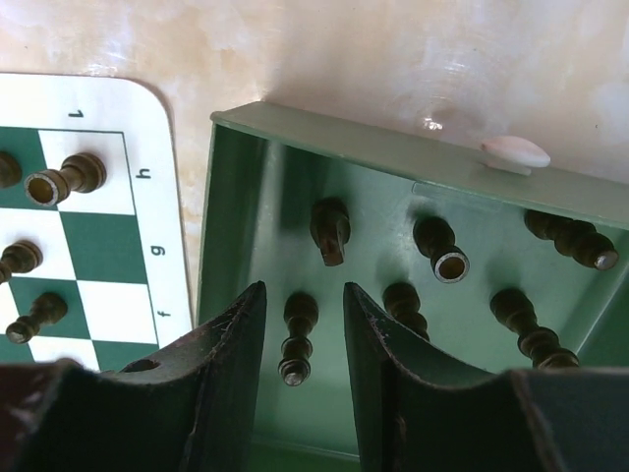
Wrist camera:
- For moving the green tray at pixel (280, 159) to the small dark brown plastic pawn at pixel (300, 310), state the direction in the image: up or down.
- down
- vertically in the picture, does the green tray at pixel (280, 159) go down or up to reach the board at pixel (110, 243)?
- down
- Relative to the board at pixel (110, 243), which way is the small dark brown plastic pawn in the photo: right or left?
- right
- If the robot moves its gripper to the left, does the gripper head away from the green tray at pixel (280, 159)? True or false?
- false
